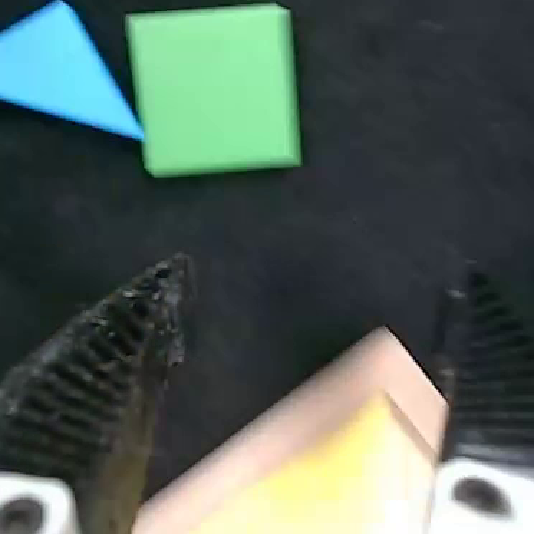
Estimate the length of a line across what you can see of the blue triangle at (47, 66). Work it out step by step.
Real size ≈ 2.6 cm
Opposite edges: (35, 110), (66, 4)
Size in the image = sqrt((66 - 35)^2 + (110 - 4)^2) = 110 px
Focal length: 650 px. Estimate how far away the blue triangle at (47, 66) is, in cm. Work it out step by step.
Distance from the camera = focal length * real size / size in the image = 650 * 2.6 / 110 = 15.4 cm
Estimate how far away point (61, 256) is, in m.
0.16
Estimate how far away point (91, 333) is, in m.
0.11
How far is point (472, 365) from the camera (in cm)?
9.6
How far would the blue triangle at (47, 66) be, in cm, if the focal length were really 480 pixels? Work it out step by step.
Distance from the camera = focal length * real size / size in the image = 480 * 2.6 / 110 = 11.3 cm
